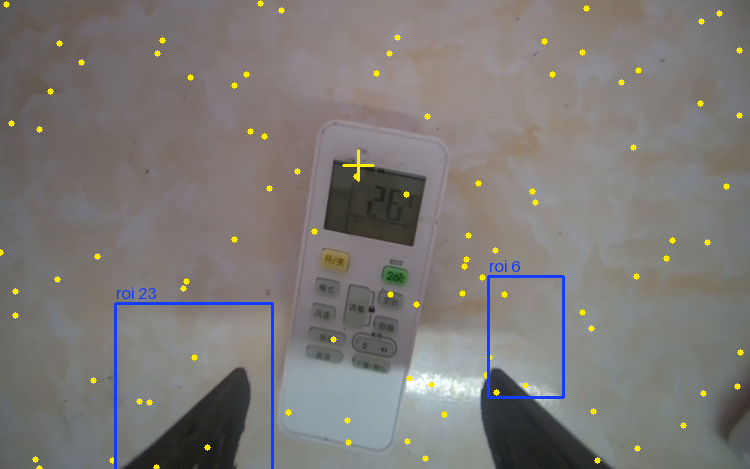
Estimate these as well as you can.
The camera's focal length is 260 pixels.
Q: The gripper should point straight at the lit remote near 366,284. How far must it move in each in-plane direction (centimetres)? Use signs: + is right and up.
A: (0.1, 1.9)
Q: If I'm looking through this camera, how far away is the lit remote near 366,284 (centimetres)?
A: 11.3
